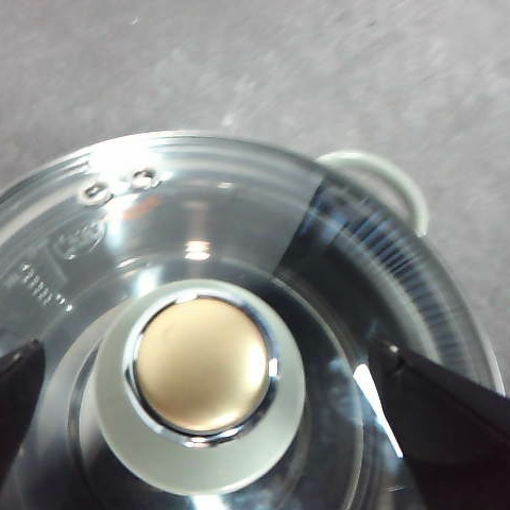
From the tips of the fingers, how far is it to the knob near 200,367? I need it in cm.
0.8
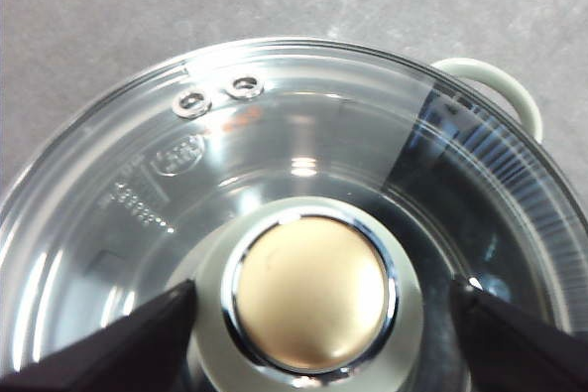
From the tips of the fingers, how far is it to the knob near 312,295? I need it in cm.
1.9
